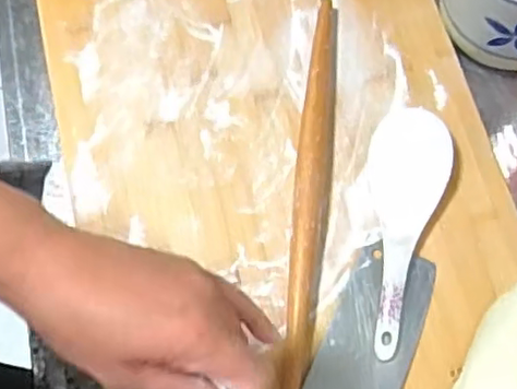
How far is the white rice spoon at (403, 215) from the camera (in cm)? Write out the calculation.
Edge pixels: (446, 125), (375, 354)
True span across the view ≈ 19.2 cm
Span in pixels = sqrt((446 - 375)^2 + (354 - 125)^2) = 240 px
Focal length ≈ 680 px
Depth = focal length * true span / span in pixels = 680 * 19.2 / 240 = 54.4 cm
